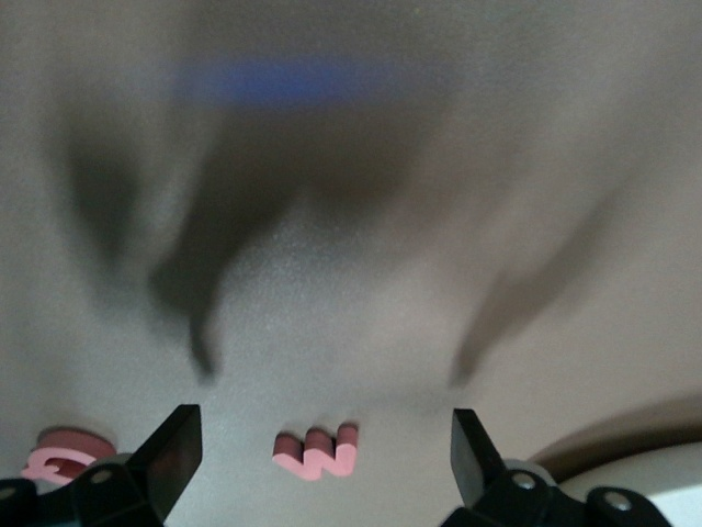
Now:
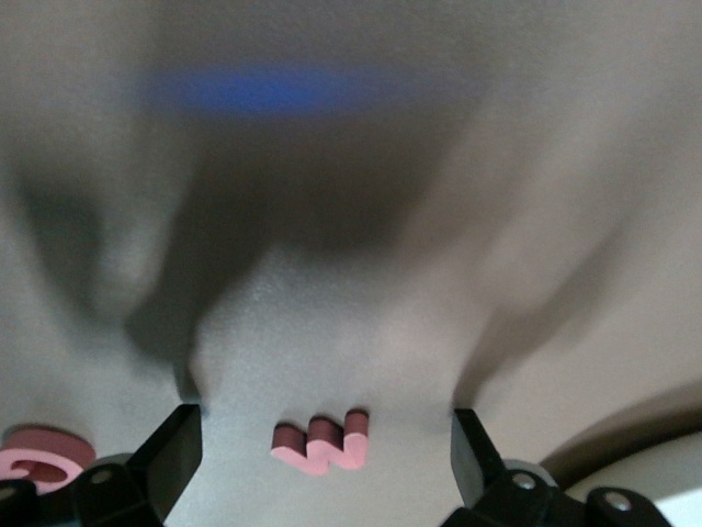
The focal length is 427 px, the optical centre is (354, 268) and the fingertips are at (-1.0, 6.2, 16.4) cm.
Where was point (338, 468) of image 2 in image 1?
[330, 474]
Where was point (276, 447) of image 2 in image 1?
[277, 454]
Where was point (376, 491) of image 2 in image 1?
[364, 497]
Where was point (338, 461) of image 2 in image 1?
[330, 468]
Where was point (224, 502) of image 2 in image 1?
[225, 503]
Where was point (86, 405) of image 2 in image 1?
[112, 408]
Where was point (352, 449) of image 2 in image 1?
[343, 458]
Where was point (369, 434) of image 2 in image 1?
[358, 445]
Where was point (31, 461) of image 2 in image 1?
[61, 459]
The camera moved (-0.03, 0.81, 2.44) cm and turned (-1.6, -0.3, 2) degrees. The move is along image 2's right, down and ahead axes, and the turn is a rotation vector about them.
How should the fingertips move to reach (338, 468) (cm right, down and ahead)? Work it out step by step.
Same point in image 1: (330, 474)
Lens distortion: small
Without the rotation = (330, 474) rotated by (1.6, 0.3, -2) degrees = (339, 460)
Disparity in y = 460 - 468 = -8 px, too small to triangulate
Depth ≈ 17.5 cm
Right of the camera = (x - centre x) × depth / focal length = (338 - 354) × 17.5 / 427 = -0.7 cm
Down from the camera = (y - centre y) × depth / focal length = (468 - 268) × 17.5 / 427 = 8.2 cm
From the fingertips = (right, down, depth) - fingertips = (-0.7, 8.2, 17.5) - (-1.0, 6.2, 16.4) = (0.3, 2.0, 1.1) cm
If I closed now, would that point be between the fingertips? no
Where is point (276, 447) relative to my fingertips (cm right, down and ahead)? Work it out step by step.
Same point in image 1: (277, 454)
Lens distortion: small
Without the rotation = (277, 454) rotated by (1.6, 0.3, -2) degrees = (286, 442)
Disparity in x = 286 - 276 = 10 px
Pixels from centre = 286 - 354 = -68 px
Depth = (focal length × move right - pixels from centre × move ahead) / disparity = (427 × (-0.03) - (-68) × 2.44) / 10 = (-12.81 - (-165.92)) / 10 = 153.11 / 10 = 15.3 cm
Right of the camera = (x - centre x) × depth / focal length = (276 - 354) × 15.3 / 427 = -2.8 cm
Down from the camera = (y - centre y) × depth / focal length = (447 - 268) × 15.3 / 427 = 6.4 cm
From the fingertips = (right, down, depth) - fingertips = (-2.8, 6.4, 15.3) - (-1.0, 6.2, 16.4) = (-1.8, 0.2, -1.1) cm
If I closed now, would that point be between the fingertips? yes
